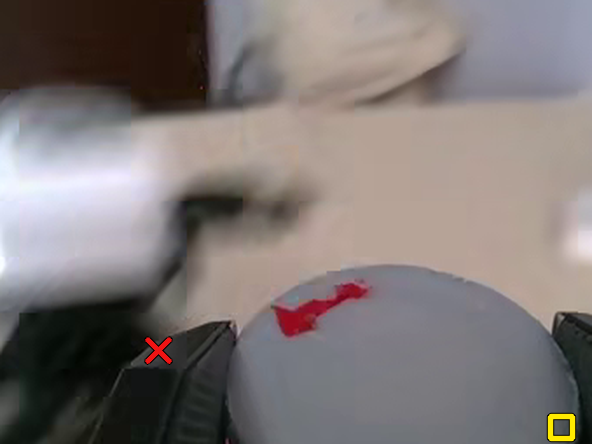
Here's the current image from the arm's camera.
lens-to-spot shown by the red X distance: 91 millimeters
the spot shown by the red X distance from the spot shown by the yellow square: 53 millimeters
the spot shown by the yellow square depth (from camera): 83 millimeters
